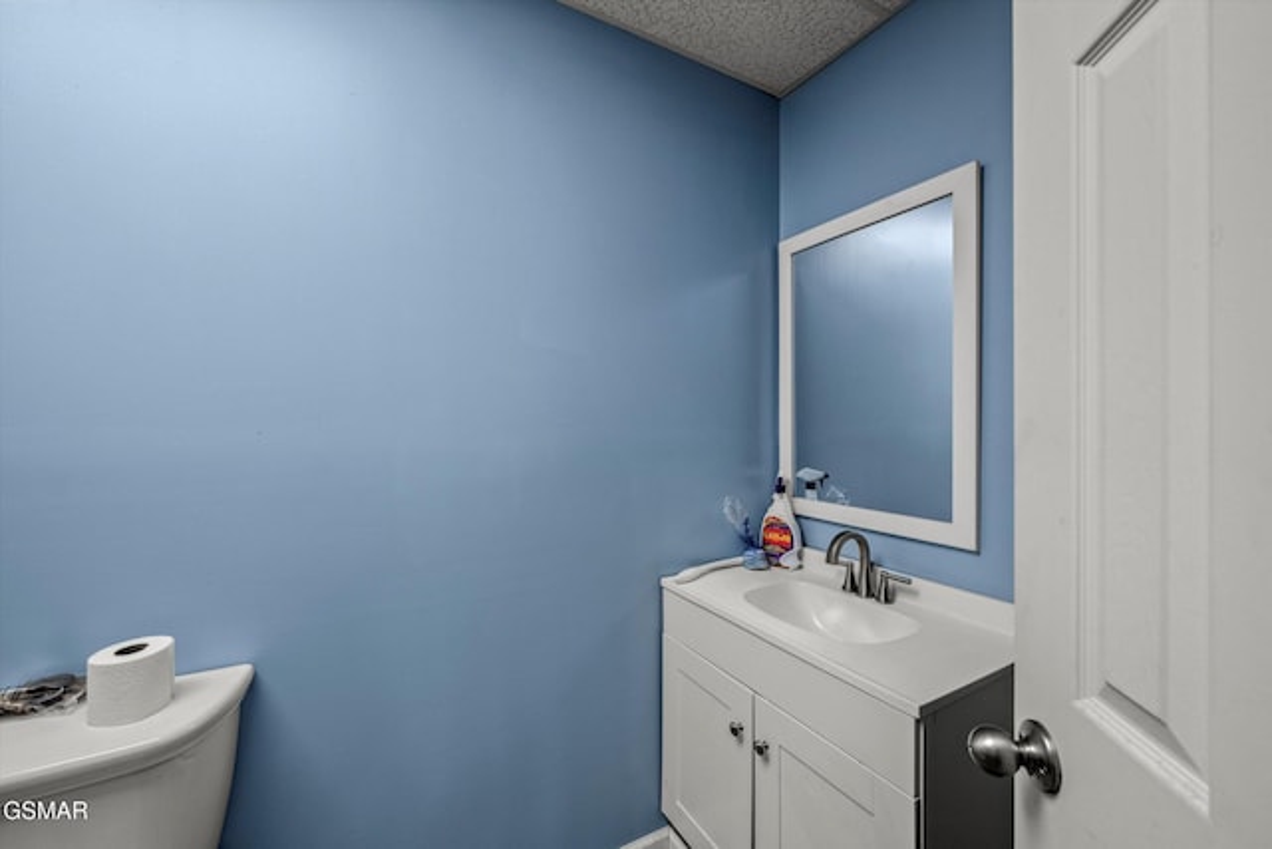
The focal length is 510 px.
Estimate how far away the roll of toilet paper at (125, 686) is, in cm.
81.1
